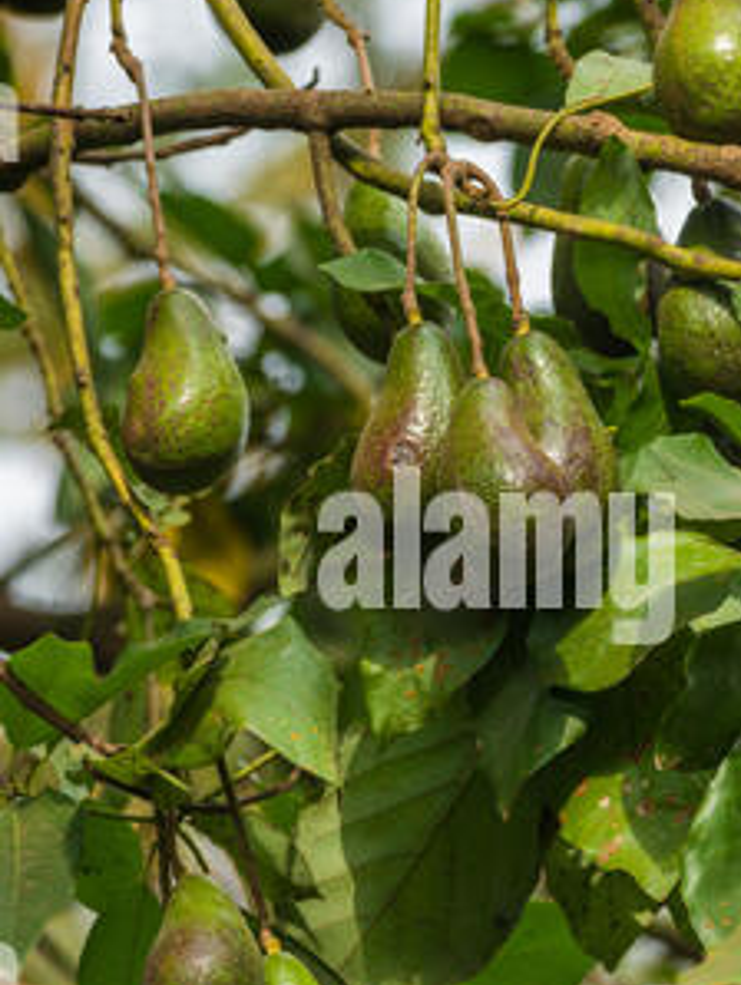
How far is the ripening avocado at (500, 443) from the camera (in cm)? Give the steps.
Opposite edges: (491, 375), (491, 511)
True size: about 6.8 cm
Size in the image = 511 - 375 = 136 px
Focal length: about 8800 px
Distance from the camera = focal length * true size / size in the image = 8800 * 6.8 / 136 = 440.0 cm
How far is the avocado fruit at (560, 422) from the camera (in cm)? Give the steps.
Opposite edges: (517, 331), (603, 498)
True size: about 9.6 cm
Size in the image = sqrt((603 - 517)^2 + (498 - 331)^2) = 188 px
Distance from the camera = focal length * true size / size in the image = 8800 * 9.6 / 188 = 449.4 cm
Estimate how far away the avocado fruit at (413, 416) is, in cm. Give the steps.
Opposite edges: (440, 328), (378, 500)
True size: about 9.4 cm
Size in the image = sqrt((440 - 378)^2 + (500 - 328)^2) = 183 px
Distance from the camera = focal length * true size / size in the image = 8800 * 9.4 / 183 = 452.0 cm
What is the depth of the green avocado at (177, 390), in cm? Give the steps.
Opposite edges: (180, 285), (180, 496)
True size: about 11.1 cm
Size in the image = 496 - 285 = 211 px
Distance from the camera = focal length * true size / size in the image = 8800 * 11.1 / 211 = 462.9 cm
